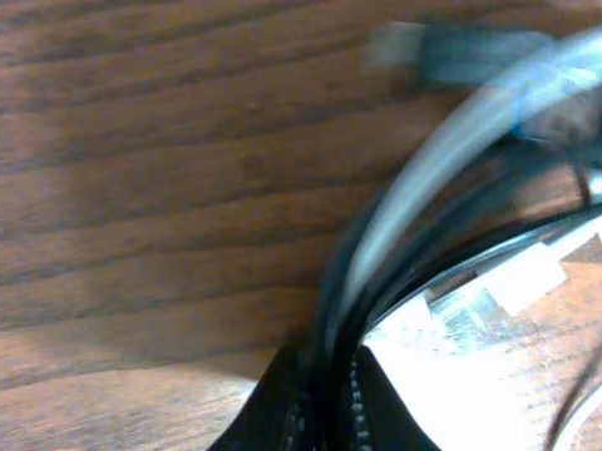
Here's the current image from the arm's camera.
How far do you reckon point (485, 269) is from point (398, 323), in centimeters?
2.4 centimeters.
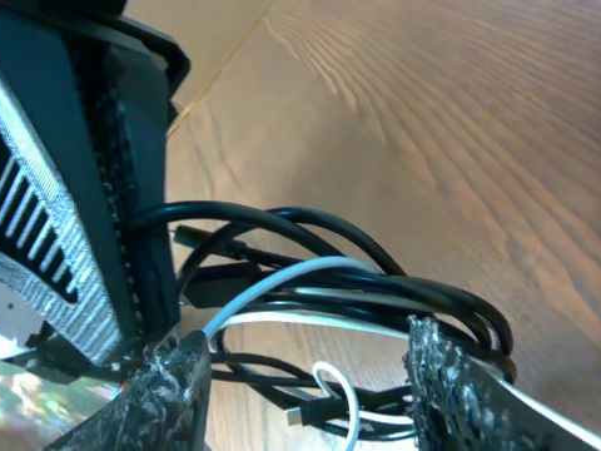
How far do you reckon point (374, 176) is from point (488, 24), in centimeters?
17.1 centimeters.
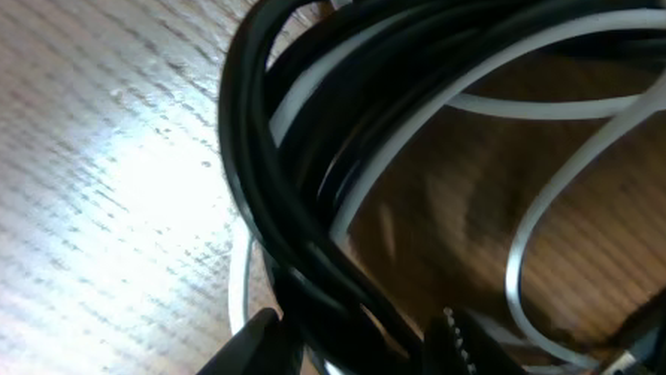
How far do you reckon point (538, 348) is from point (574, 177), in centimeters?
5.2 centimeters.
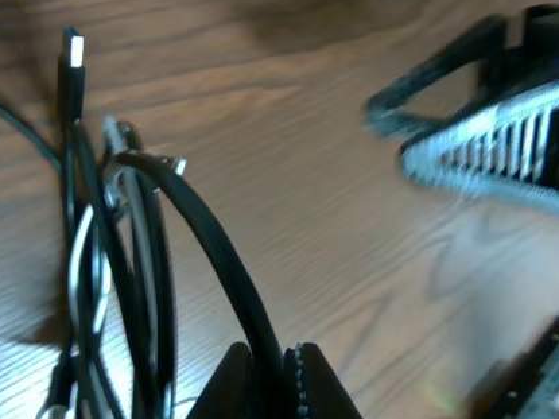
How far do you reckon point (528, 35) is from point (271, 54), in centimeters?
14.6 centimeters.
